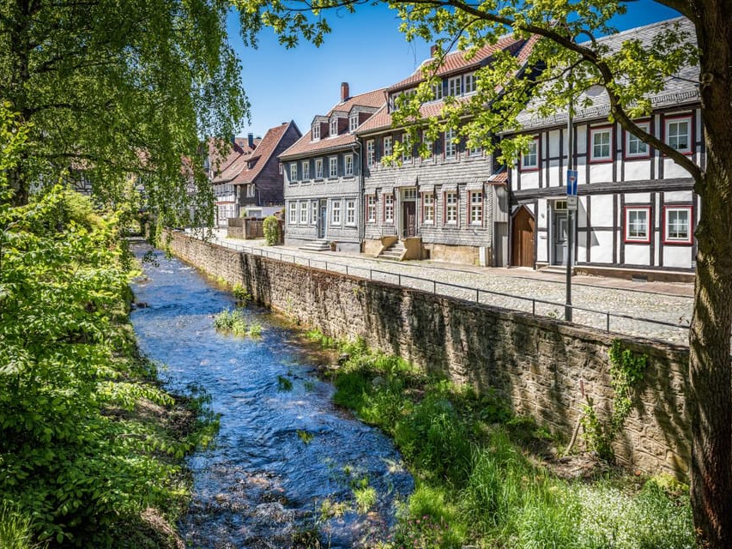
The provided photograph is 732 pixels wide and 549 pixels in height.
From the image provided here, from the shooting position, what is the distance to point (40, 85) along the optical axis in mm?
10199

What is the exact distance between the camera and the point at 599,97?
20.5 meters

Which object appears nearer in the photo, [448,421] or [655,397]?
[655,397]

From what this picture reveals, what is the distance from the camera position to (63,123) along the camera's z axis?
11.2 m

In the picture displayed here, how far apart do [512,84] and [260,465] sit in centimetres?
692

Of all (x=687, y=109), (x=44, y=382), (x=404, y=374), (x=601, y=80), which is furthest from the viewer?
(x=687, y=109)

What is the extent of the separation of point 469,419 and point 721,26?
7.16 meters

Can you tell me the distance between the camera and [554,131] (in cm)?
2160

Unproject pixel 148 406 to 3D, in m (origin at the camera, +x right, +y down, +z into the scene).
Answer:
(-4.11, 2.48, 10.82)

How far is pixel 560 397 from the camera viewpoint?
937 cm

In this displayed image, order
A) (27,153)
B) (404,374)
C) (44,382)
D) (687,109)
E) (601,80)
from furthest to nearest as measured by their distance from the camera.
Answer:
(687,109) → (404,374) → (27,153) → (601,80) → (44,382)

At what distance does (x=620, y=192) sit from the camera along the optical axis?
2009 centimetres

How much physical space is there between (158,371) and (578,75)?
11435 millimetres

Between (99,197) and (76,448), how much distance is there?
22.5 ft

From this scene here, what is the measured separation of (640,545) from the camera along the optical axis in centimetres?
597

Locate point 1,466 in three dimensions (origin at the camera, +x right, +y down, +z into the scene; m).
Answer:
(-2.96, 1.55, 4.65)

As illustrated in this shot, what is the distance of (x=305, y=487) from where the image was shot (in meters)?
8.59

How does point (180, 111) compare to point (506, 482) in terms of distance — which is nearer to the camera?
point (506, 482)

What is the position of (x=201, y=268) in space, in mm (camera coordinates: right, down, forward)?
(-10479, -354, 36523)

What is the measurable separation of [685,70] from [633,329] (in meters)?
12.2

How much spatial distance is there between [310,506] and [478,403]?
4191 millimetres

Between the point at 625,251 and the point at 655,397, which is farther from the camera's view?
the point at 625,251

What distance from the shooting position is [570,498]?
275 inches
